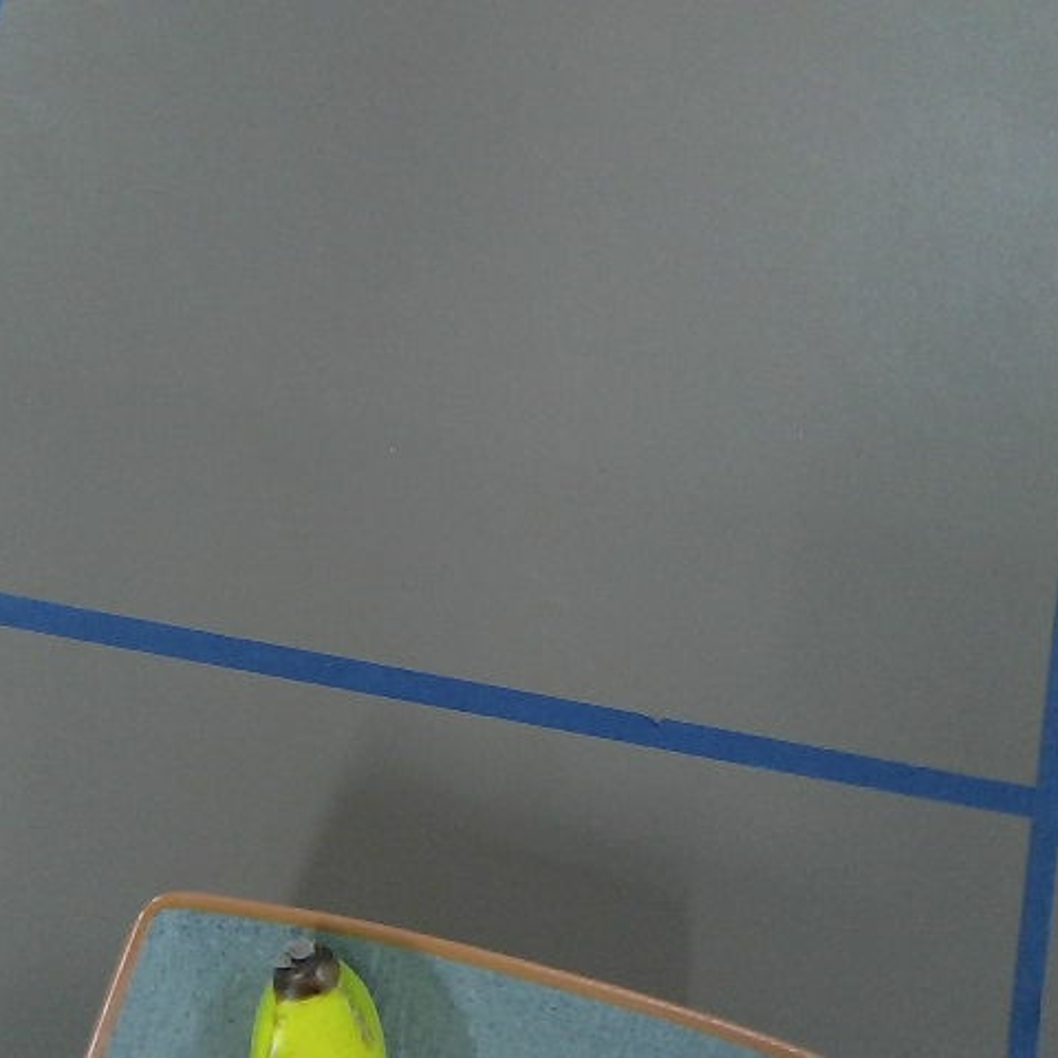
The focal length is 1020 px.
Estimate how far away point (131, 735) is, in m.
0.333
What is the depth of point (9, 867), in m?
0.327
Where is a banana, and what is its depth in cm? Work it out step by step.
Position in the image: (318, 1012)
Opposite edges: (263, 998), (371, 998)
Size in pixels = 371 - 263 = 108 px
Physical size ~ 2.7 cm
Distance from the camera = focal length * physical size / size in pixels = 1020 * 2.7 / 108 = 25.5 cm
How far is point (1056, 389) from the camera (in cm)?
35.7
